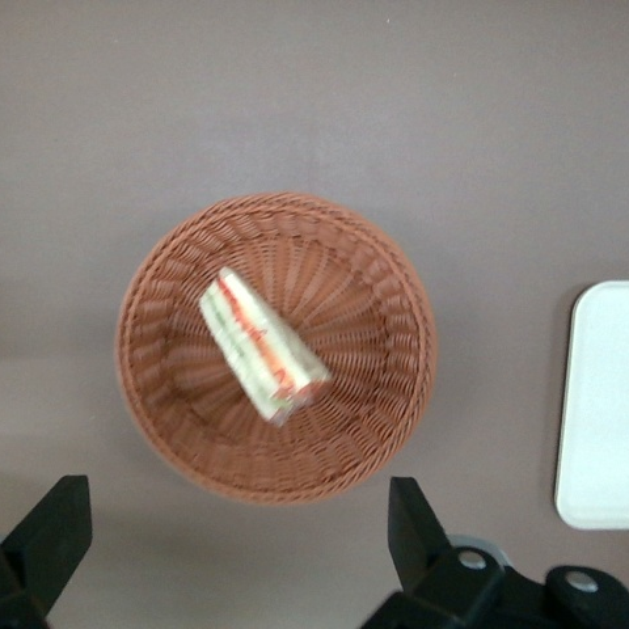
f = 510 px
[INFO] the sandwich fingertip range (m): 0.256
